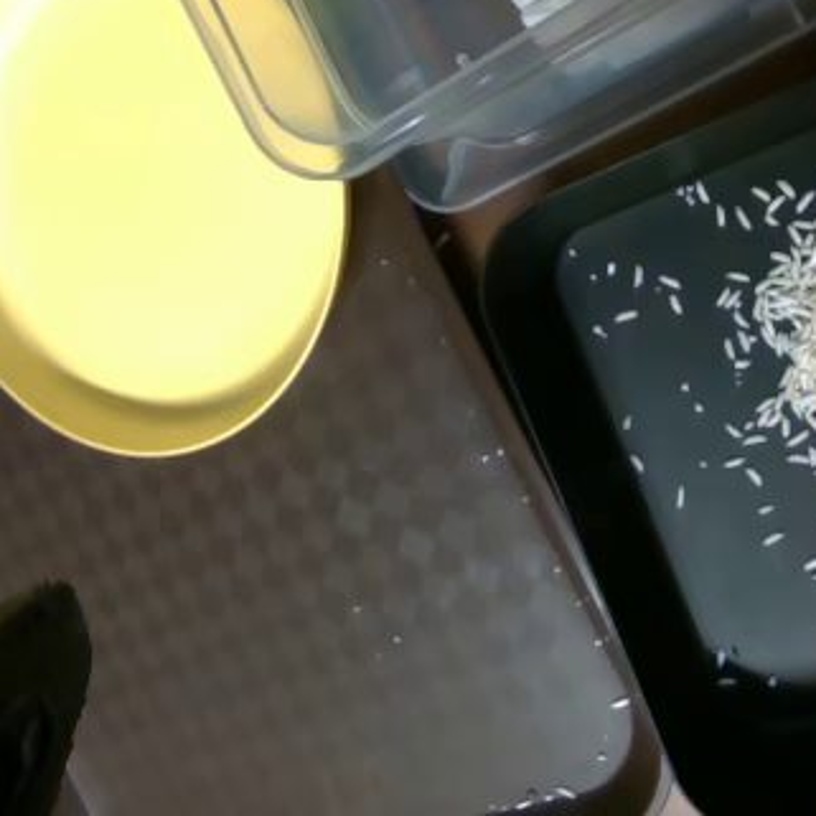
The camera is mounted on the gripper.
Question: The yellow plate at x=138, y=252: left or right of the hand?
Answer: Left.

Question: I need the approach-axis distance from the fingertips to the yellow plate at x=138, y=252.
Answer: 21.9 centimetres.

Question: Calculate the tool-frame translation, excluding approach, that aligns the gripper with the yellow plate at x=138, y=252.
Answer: 12.7 centimetres to the left, then 2.1 centimetres down.

